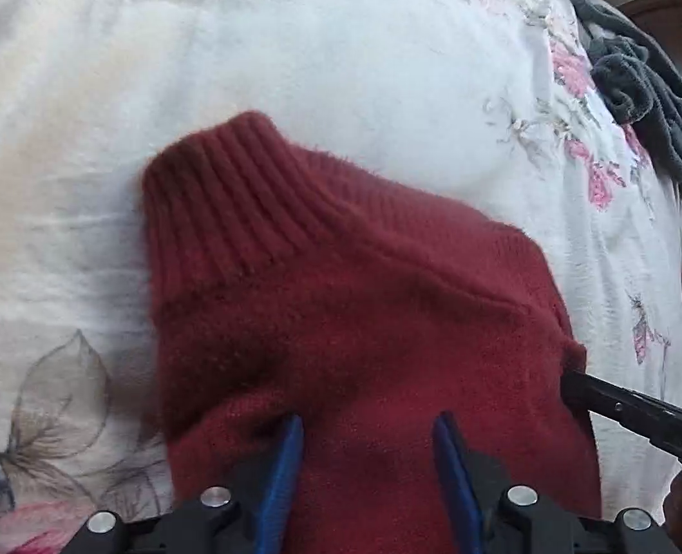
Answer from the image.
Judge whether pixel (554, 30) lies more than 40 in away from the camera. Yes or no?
no
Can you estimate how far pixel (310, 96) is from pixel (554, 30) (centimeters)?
About 59.6 cm, straight-line.
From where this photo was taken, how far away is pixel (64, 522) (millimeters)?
Maybe 78 mm.
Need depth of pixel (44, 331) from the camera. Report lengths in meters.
About 0.095 m.
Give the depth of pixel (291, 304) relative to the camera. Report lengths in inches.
Approximately 4.8 in.
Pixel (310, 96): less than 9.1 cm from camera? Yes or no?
no
